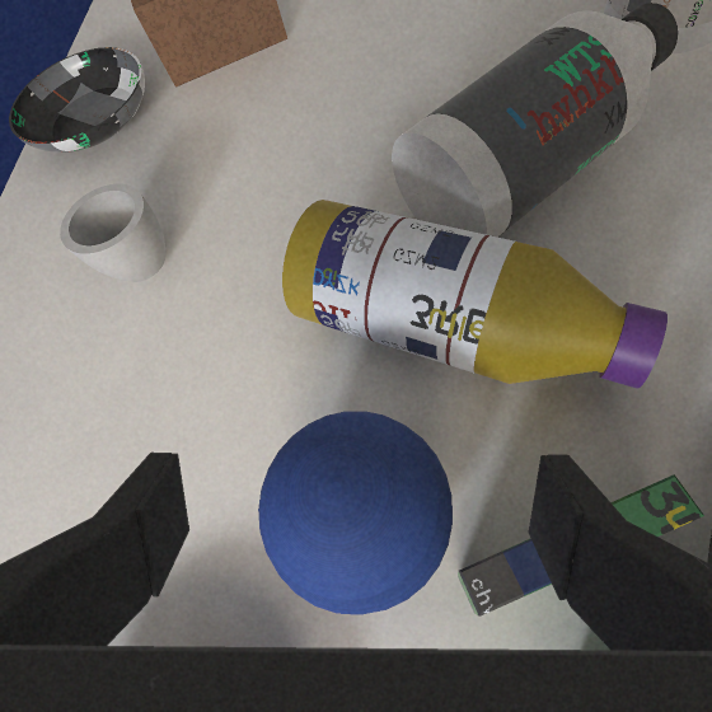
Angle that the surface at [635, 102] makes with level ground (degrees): 75
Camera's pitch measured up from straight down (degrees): 28
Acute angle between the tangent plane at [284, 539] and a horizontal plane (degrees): 40
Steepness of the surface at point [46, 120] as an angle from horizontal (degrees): 33
